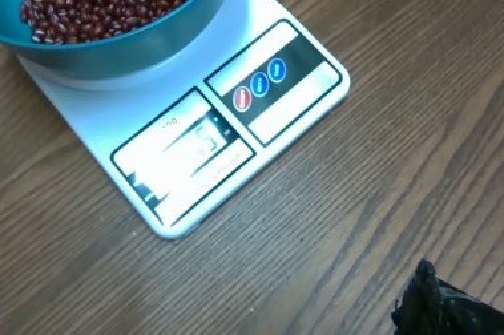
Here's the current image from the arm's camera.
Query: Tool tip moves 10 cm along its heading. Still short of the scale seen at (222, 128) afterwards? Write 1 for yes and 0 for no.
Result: 1
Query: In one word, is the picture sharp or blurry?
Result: Blurry
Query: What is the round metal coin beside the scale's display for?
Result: There's no coin there; those are round buttons.
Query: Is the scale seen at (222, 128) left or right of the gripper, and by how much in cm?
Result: right: 1.2
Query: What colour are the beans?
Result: Dark reddish brown.
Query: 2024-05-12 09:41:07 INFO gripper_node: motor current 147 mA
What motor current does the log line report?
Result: The log line reports a motor current of 147 mA.
